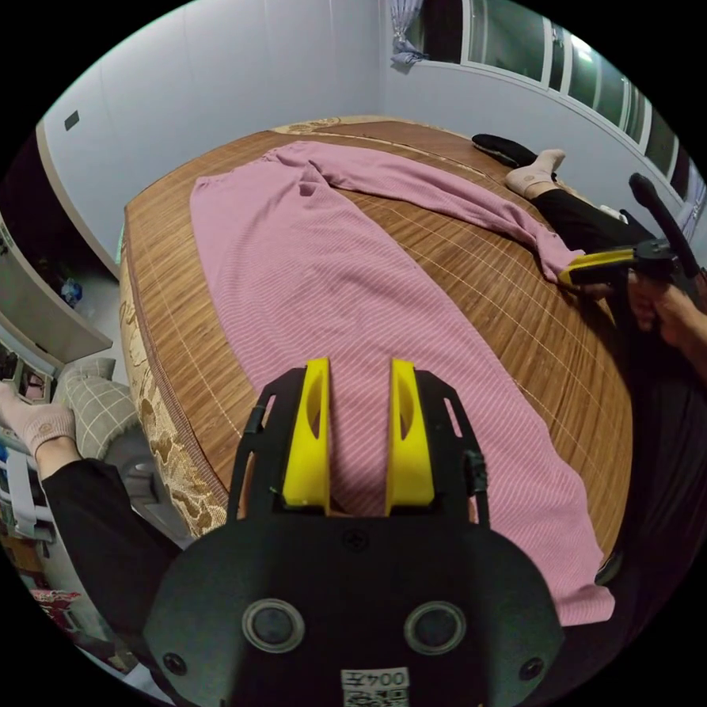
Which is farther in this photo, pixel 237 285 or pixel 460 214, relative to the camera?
pixel 460 214

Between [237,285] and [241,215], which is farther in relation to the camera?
[241,215]

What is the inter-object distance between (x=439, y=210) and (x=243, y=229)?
32.1 cm

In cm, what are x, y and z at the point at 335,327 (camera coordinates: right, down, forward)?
(-1.7, -2.5, 21.0)

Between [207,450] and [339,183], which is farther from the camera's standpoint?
[339,183]

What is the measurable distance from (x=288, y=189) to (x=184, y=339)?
33.1cm

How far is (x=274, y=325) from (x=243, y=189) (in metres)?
0.40

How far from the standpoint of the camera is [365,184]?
357mm

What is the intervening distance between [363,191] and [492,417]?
0.41 m

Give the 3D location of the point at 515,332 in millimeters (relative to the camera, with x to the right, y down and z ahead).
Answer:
(184, -27, 214)

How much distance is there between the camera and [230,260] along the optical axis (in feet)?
0.86

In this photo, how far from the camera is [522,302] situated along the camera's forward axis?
0.771ft

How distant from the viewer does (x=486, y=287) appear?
0.24 metres

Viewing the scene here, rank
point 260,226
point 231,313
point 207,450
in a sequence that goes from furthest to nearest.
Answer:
point 260,226
point 231,313
point 207,450

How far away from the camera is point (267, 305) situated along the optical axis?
226mm

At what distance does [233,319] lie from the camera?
0.717ft

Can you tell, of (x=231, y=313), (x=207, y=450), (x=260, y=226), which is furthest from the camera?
(x=260, y=226)

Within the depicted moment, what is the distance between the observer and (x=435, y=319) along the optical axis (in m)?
0.21

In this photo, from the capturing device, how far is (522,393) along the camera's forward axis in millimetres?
181

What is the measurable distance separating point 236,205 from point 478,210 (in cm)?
43.9

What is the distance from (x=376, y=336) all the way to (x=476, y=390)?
4.03 inches

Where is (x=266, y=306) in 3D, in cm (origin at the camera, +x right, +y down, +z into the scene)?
(-9.3, -5.0, 22.5)

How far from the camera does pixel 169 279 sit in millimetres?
258
